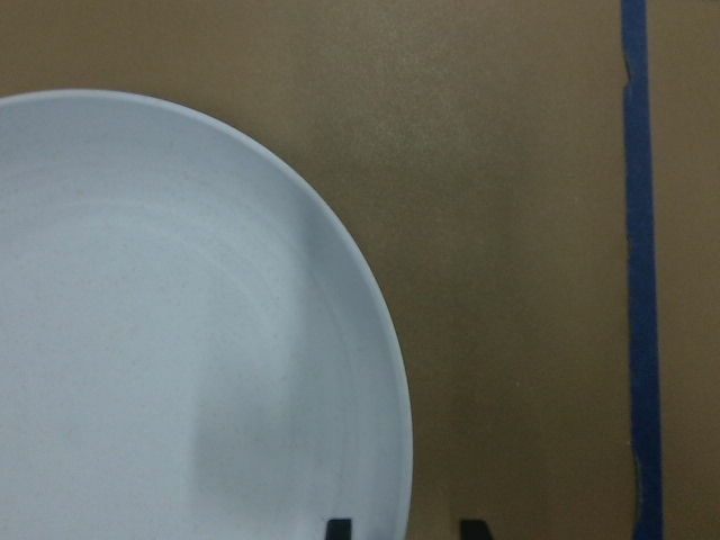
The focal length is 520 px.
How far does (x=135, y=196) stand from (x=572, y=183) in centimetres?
16.2

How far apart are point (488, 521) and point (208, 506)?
0.308 feet

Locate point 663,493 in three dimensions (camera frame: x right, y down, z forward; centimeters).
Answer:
(10.1, 7.5, 17.4)

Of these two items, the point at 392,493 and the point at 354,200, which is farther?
the point at 354,200

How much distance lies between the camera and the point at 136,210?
0.192 m

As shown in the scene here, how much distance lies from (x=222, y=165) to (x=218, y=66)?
57mm

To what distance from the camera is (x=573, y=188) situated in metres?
0.195

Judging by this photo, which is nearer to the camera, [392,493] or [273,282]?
[392,493]

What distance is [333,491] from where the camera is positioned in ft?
0.549

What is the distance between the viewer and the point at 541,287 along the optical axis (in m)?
0.189

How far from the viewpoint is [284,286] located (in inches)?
7.09

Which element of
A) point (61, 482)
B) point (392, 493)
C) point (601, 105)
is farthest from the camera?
point (601, 105)

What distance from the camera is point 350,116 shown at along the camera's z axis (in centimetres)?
20.5

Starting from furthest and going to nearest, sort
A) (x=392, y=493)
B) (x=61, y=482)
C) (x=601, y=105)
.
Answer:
(x=601, y=105) > (x=61, y=482) > (x=392, y=493)

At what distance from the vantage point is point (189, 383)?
0.182 m

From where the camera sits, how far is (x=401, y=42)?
210 mm

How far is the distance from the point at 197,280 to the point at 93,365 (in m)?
0.047

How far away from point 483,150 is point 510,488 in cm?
12.2

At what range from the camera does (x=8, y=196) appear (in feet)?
0.625

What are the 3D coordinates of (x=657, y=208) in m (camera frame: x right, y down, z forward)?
(0.110, -0.022, 0.193)

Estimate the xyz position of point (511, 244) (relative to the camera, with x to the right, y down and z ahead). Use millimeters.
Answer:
(55, -9, 192)

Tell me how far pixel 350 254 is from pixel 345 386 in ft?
0.142
